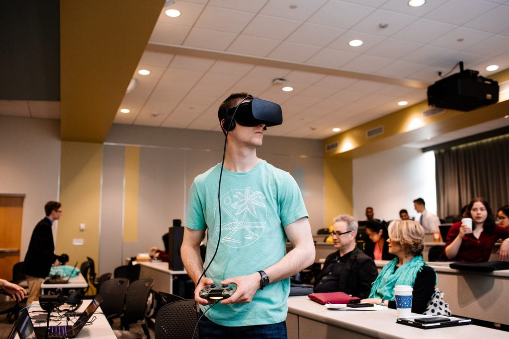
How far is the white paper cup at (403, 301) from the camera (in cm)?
228.5
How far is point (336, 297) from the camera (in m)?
2.900
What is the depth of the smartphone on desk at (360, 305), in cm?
268.9
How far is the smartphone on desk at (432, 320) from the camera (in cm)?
209.6
